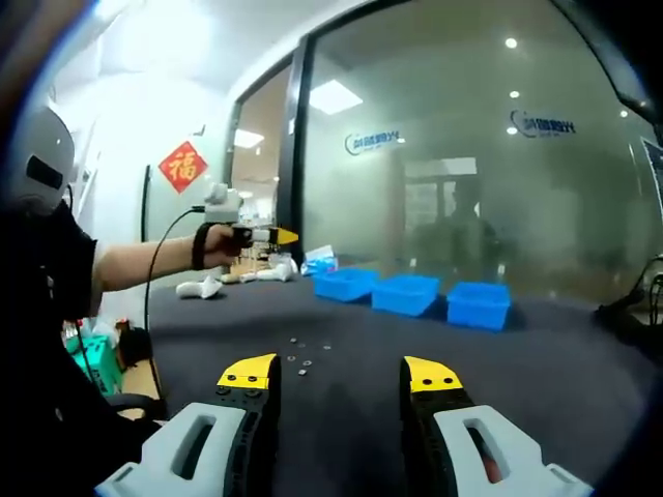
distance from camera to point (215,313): 0.388 metres
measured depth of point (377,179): 0.755 metres
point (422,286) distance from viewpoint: 0.520 metres
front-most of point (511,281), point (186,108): point (511,281)
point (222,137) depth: 1.488 metres
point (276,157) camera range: 1.240 metres
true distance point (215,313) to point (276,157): 1.134 metres
